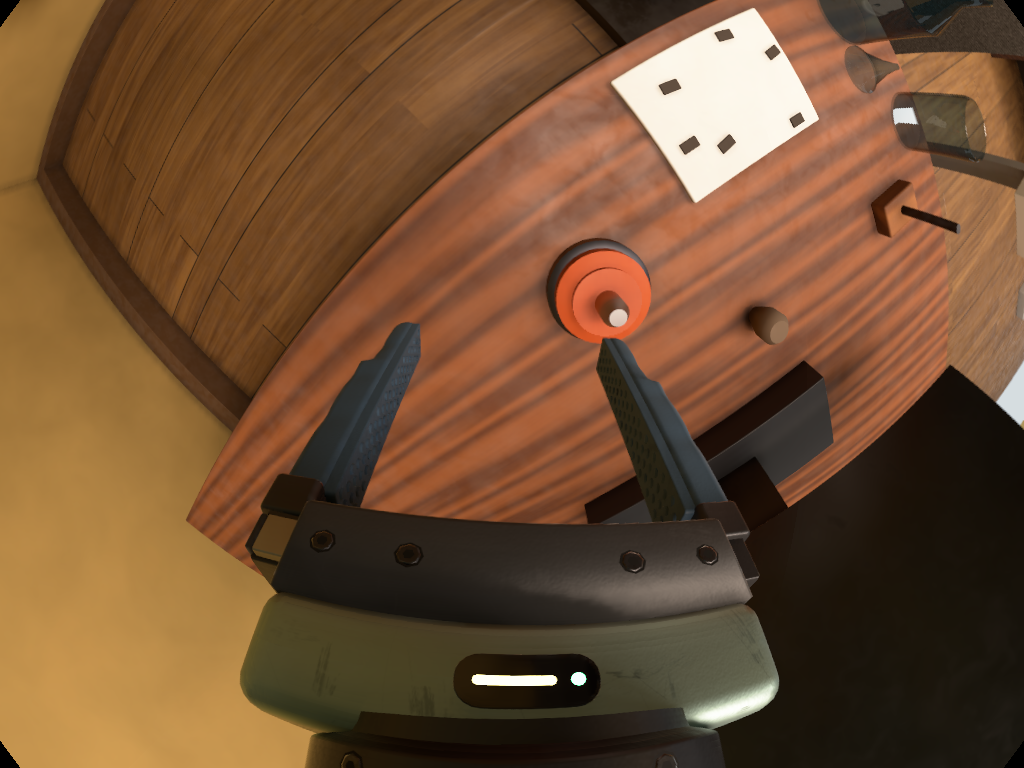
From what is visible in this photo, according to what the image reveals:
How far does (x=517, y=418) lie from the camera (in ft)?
1.537

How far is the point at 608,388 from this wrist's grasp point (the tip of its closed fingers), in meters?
0.048

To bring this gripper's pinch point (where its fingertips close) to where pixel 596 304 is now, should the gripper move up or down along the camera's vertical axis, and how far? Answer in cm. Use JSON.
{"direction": "up", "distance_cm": 5.6}

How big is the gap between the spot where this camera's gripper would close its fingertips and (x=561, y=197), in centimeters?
23.8

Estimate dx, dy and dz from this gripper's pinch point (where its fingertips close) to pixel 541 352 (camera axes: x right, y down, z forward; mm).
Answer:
(34, -19, 254)

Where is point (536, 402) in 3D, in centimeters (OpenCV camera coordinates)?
(3.0, 2.2, 45.6)

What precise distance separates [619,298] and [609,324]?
0.025 m

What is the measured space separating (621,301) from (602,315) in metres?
0.021

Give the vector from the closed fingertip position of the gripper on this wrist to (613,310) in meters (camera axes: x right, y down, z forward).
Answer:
(0.086, -0.045, 0.139)

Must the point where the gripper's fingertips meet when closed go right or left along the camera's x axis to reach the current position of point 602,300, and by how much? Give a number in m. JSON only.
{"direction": "right", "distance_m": 0.081}

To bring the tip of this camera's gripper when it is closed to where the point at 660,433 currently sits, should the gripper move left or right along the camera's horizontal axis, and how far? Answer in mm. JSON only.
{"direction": "right", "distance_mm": 45}

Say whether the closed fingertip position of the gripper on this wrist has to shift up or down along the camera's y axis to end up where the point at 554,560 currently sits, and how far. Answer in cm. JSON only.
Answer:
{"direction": "down", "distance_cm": 4.5}

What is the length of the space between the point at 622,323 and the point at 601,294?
3.9 centimetres

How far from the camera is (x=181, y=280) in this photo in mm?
1029

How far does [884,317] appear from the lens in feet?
1.256

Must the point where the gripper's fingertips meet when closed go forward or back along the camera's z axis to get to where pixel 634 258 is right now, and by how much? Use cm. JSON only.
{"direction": "forward", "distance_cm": 17.8}

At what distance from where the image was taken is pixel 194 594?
2.497ft

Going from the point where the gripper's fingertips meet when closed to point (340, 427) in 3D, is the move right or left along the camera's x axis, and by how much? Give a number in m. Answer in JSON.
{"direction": "left", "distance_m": 0.046}

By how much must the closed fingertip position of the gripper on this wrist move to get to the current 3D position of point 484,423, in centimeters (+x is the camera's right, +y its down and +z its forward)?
(-3.4, 6.7, 30.5)

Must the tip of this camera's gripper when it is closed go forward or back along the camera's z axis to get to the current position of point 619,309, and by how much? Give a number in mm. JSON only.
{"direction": "forward", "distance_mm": 137}
